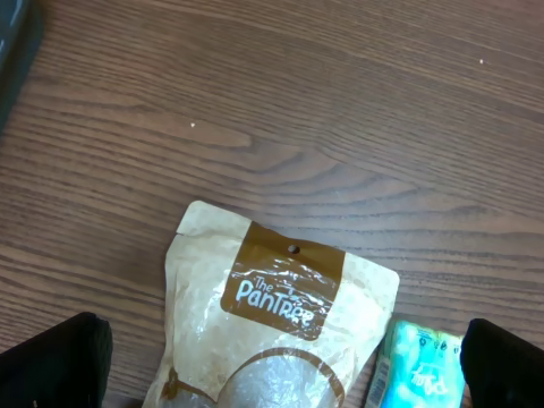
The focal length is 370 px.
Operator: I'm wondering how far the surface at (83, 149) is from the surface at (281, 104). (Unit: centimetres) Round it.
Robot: 15 centimetres
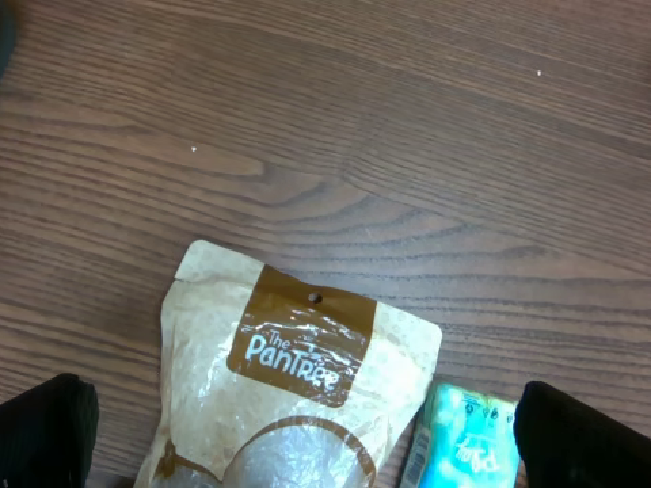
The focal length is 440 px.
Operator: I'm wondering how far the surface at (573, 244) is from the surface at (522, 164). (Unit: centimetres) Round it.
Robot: 6 centimetres
